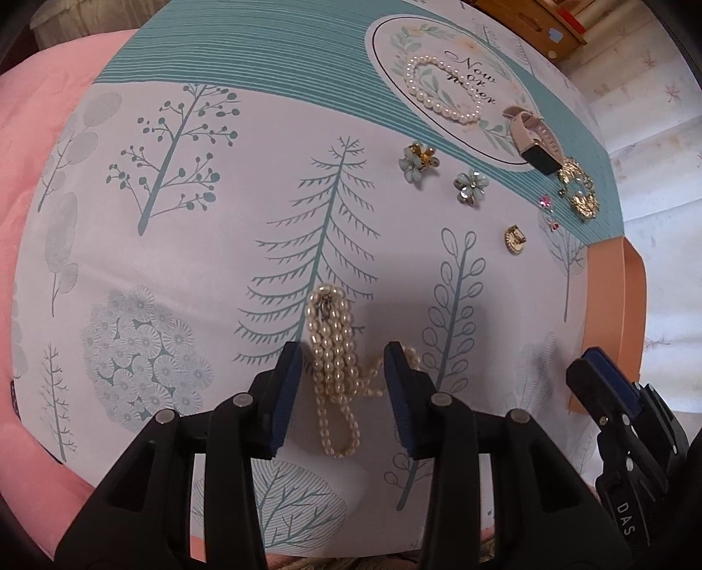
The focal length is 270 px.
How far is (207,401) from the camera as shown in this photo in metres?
0.12

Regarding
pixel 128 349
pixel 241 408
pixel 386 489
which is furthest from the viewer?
pixel 386 489

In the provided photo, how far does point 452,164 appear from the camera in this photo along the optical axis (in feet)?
0.52

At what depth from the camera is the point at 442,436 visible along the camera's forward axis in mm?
63

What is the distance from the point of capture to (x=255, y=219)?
0.425ft

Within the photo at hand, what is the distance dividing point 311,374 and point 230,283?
0.198ft

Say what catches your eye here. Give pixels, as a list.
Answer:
- cream pearl necklace (331,350)

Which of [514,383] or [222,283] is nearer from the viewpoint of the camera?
[222,283]

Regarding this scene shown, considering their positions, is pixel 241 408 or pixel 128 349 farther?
pixel 128 349

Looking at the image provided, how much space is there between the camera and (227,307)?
0.12 metres

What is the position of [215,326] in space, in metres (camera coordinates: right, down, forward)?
(-0.063, 0.025, 0.121)

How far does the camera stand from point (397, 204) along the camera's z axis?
147mm

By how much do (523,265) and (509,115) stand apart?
0.14 metres

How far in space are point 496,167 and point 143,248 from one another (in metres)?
0.24

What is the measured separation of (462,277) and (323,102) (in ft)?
0.46

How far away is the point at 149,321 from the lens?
11.3cm

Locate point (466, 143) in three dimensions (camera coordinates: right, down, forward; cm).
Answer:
(9.0, -9.7, 16.5)

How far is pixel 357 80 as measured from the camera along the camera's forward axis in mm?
151
